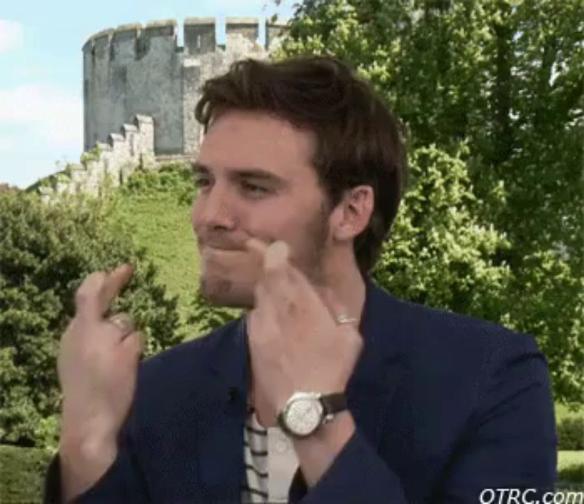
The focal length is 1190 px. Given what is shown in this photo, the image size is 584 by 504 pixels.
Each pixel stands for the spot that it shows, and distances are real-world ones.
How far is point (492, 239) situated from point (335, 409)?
55.0 feet

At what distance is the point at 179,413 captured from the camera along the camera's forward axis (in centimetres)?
282

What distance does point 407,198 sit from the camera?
19.1 m

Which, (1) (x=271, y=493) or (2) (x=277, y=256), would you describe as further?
(1) (x=271, y=493)

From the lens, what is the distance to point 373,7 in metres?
21.0

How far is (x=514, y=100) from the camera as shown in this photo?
2016cm

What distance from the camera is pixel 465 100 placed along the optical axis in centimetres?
2011

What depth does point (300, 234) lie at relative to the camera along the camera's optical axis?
96.0 inches

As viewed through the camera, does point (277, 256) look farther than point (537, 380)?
No

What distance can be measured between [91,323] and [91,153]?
44665 millimetres

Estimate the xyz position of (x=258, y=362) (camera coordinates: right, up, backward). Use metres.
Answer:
(-0.06, -0.19, -2.06)

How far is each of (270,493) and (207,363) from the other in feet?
1.57

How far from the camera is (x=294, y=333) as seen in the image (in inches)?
79.7

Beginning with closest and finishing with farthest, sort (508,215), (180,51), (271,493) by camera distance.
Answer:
(271,493) → (508,215) → (180,51)

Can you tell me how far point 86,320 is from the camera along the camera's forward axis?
2.29 m

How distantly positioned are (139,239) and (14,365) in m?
20.1

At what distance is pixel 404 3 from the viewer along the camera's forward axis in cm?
2077

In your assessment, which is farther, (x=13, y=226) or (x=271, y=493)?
(x=13, y=226)

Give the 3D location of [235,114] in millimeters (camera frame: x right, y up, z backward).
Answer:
(-117, 282, -2439)

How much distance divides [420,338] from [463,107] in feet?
58.4

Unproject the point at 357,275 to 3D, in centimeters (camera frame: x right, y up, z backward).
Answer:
(15, -5, -268)

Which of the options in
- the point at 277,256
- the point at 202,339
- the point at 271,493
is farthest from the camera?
the point at 202,339

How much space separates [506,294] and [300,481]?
16.7 meters
